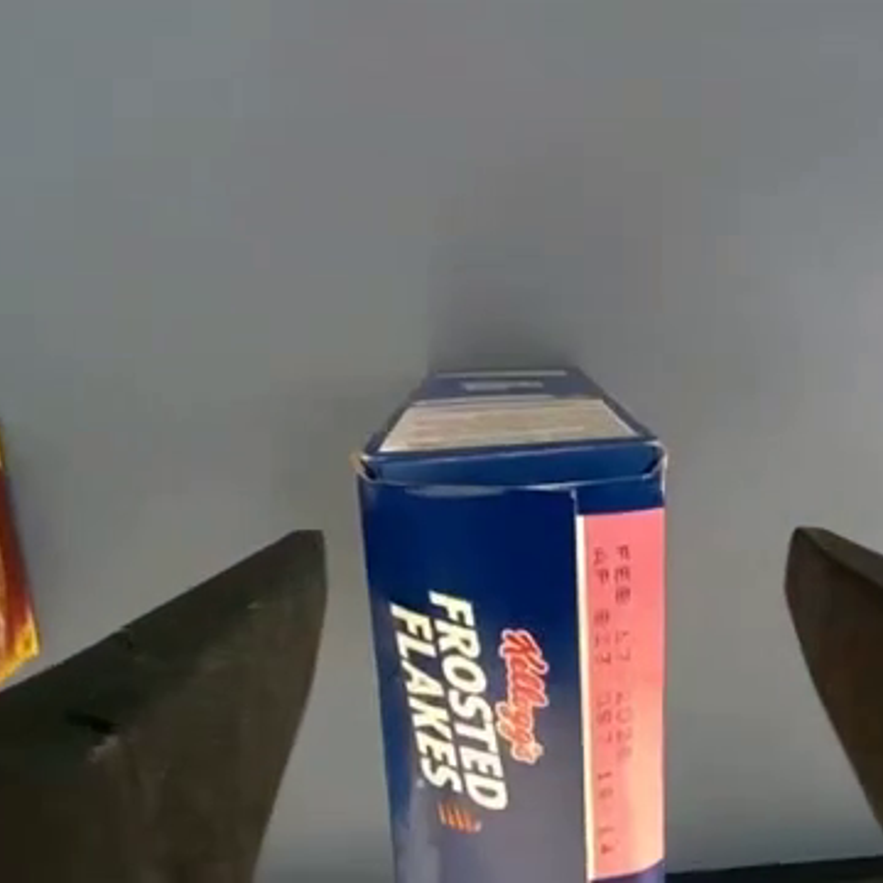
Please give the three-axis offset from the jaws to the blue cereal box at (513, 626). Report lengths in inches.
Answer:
left: 0.3 in, down: 0.2 in, back: 0.2 in
